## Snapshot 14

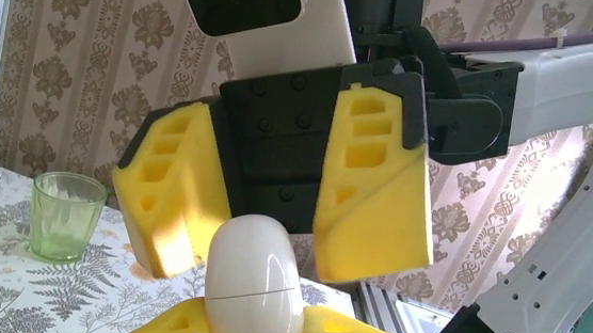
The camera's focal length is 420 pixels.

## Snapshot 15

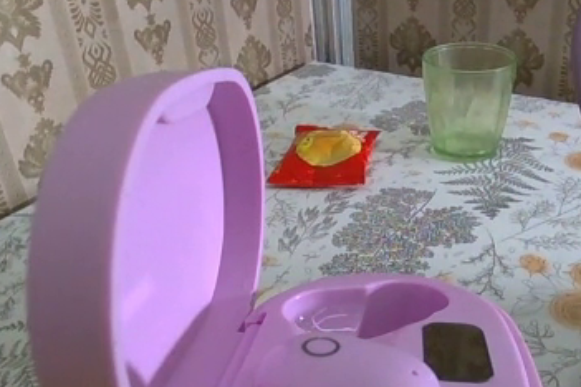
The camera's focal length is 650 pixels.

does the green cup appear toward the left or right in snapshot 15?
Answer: Right.
